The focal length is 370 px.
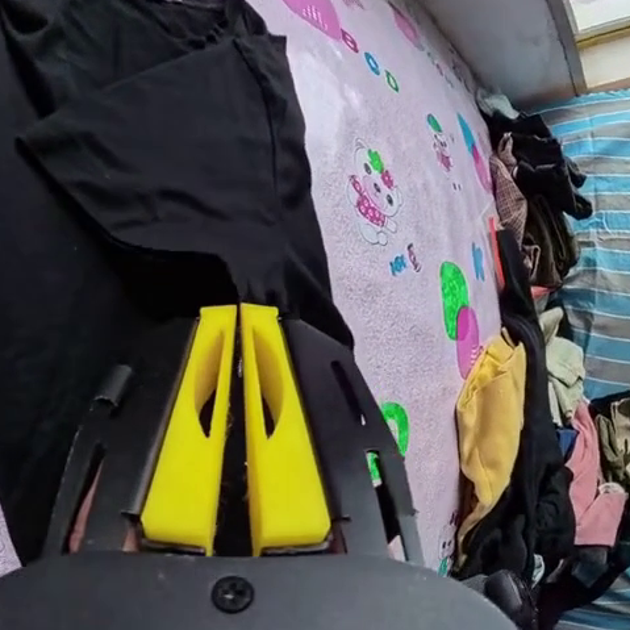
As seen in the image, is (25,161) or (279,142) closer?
(25,161)

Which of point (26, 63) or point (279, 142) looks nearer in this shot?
point (26, 63)

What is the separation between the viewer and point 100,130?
0.646 ft

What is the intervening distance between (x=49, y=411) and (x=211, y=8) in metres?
0.39

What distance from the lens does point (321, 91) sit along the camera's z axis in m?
0.42

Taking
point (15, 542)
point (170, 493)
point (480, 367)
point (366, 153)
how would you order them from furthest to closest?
point (480, 367) → point (366, 153) → point (15, 542) → point (170, 493)

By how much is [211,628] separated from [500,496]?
702 millimetres

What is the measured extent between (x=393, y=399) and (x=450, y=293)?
0.855ft

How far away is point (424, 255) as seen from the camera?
0.56 m

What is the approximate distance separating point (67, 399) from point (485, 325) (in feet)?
2.59

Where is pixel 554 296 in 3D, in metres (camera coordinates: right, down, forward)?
(0.757, -0.055, 1.061)

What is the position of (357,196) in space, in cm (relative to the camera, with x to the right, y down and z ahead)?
(5.4, -14.0, 43.7)

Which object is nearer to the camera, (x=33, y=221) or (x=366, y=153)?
(x=33, y=221)

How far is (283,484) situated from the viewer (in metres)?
0.07

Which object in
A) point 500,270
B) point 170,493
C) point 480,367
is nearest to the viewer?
point 170,493

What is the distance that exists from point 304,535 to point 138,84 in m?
0.29

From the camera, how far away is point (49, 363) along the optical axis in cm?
16.8

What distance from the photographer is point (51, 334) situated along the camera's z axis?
6.71 inches

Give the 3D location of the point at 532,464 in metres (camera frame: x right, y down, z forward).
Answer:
(0.467, 0.300, 0.685)

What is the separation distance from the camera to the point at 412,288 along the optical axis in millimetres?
514

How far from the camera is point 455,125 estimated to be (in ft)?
2.83

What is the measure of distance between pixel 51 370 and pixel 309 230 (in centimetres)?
25.5

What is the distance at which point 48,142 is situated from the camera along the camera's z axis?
17.0 cm
